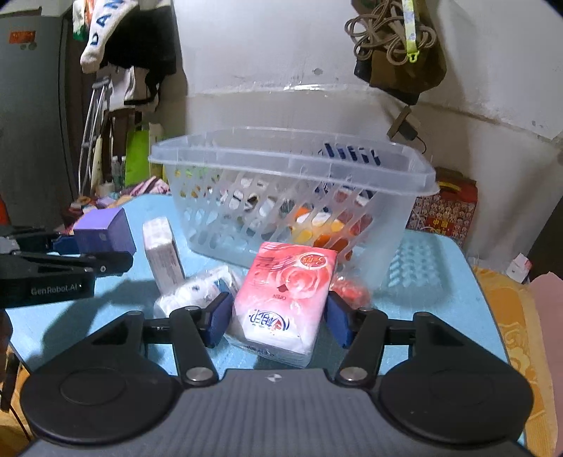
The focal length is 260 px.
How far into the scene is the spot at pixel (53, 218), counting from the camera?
157.4 cm
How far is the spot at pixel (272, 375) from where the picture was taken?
5.8 cm
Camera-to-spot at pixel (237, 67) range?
93.6 cm
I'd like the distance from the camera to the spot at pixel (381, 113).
83.8 cm
